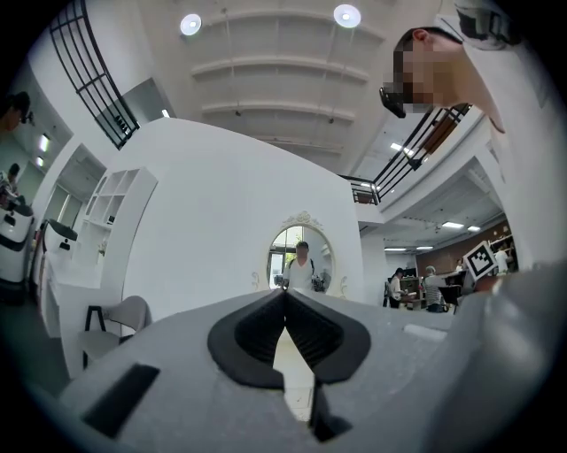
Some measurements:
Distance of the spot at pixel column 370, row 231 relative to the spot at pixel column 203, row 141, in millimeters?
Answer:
Estimated: 4436 millimeters.
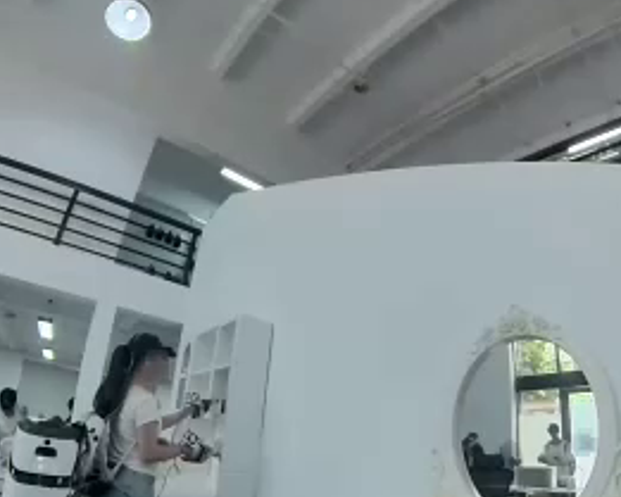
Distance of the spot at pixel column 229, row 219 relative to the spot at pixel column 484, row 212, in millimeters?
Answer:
Estimated: 2760 millimeters.
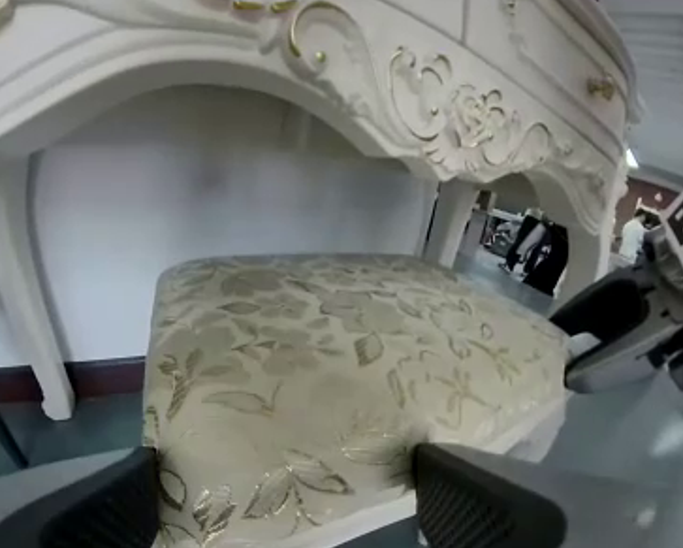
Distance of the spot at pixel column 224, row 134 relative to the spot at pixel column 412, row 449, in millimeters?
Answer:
Estimated: 523 millimeters.
